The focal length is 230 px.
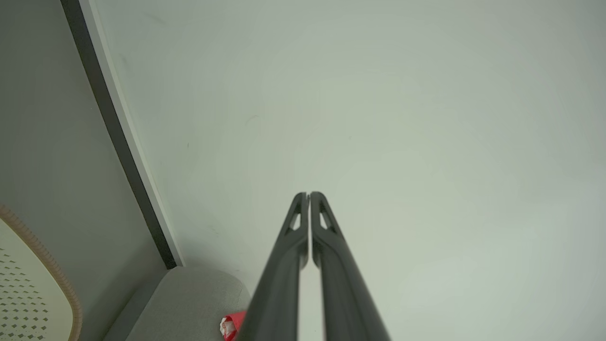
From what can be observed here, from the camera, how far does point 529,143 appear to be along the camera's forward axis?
0.574 meters

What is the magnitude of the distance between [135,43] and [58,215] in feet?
1.301

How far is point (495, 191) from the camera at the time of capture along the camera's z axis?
2.115 feet

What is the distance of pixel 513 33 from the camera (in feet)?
1.513

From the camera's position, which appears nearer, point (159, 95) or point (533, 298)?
point (159, 95)

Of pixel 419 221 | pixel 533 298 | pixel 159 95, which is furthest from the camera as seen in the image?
pixel 533 298

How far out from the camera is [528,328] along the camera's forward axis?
94.4cm

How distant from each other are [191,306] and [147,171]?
14.86 inches

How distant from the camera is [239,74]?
51.5cm

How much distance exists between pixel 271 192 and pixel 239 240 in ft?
0.736

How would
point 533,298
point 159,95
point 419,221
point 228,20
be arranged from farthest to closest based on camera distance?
1. point 533,298
2. point 419,221
3. point 159,95
4. point 228,20

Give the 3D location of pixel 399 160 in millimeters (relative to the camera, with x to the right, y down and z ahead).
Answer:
(257, -51, 616)

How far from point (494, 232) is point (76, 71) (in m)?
1.204

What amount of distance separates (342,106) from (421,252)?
56.9cm

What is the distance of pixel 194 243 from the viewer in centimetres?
77.5

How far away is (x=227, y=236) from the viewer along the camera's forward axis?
75.7 cm

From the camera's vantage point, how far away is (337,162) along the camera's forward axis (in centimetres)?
62.1

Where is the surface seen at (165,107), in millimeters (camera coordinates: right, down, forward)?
(-331, -174, 552)

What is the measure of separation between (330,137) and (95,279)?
673mm

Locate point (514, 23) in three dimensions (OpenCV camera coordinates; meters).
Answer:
(0.437, -0.323, 0.453)

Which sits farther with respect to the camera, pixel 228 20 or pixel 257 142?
pixel 257 142

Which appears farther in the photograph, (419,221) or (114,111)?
(419,221)

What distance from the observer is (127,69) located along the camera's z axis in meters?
0.511
